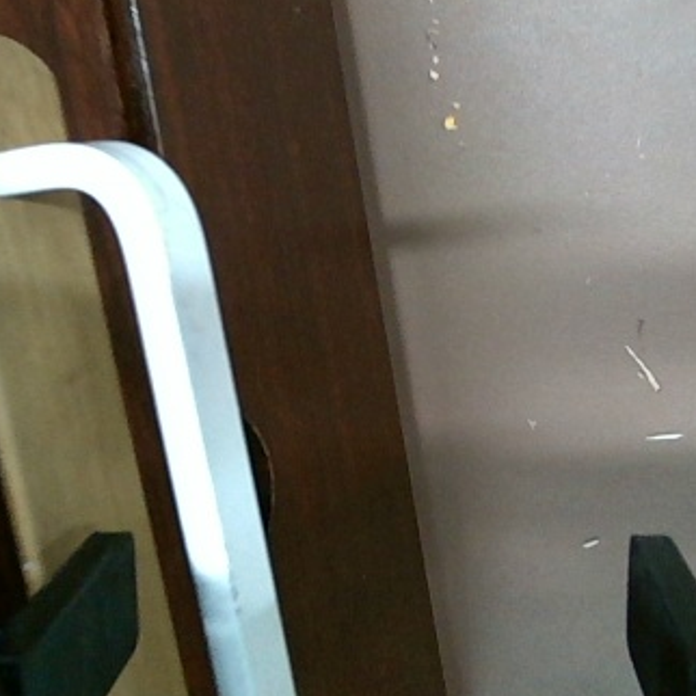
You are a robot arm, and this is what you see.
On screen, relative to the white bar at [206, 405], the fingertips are lower.
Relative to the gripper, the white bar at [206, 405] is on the left.
